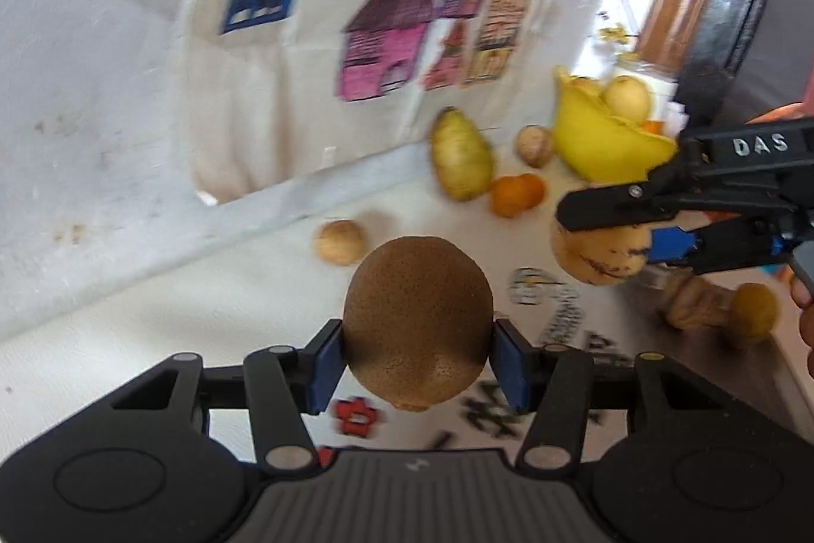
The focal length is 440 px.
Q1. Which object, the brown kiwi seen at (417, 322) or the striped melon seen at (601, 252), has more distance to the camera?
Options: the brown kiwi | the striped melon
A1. the striped melon

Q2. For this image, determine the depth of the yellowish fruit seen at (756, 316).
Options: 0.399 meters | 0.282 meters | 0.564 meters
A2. 0.282 meters

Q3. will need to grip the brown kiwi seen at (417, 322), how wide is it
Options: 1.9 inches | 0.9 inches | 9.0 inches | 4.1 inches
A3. 1.9 inches

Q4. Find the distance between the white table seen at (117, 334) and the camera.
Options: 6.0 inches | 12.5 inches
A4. 6.0 inches

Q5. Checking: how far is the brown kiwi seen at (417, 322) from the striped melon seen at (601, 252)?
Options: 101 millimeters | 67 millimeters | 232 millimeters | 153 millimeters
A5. 101 millimeters

